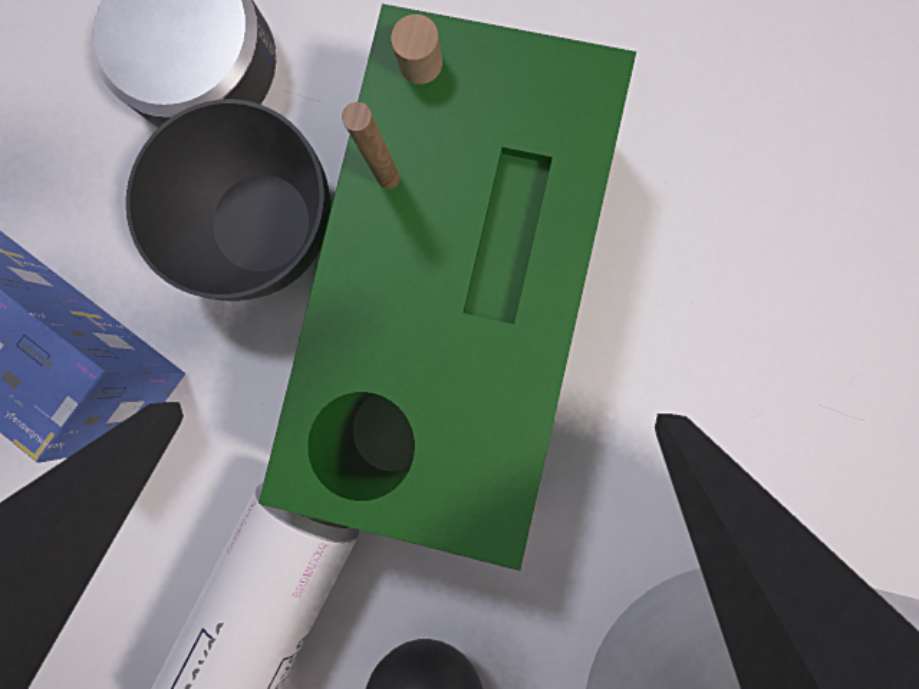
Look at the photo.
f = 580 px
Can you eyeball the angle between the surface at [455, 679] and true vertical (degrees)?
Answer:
26 degrees.
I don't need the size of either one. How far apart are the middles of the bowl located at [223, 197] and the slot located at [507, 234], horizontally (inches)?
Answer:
5.2 inches.
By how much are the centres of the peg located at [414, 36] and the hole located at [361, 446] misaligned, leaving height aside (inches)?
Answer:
6.2 inches.
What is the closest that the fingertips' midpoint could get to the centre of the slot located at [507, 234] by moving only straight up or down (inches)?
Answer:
2.7 inches.
